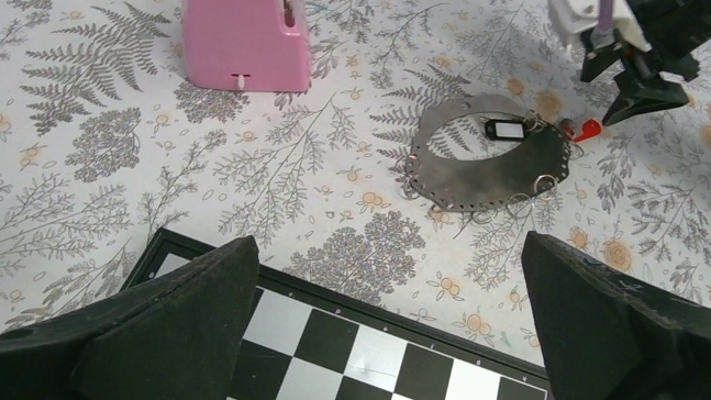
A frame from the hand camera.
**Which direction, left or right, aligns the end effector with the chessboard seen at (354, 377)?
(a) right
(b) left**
b

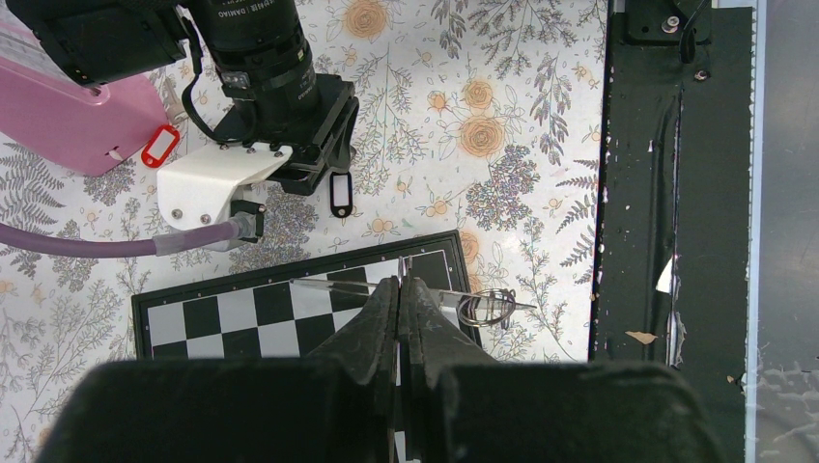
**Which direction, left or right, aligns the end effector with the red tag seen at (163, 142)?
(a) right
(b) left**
b

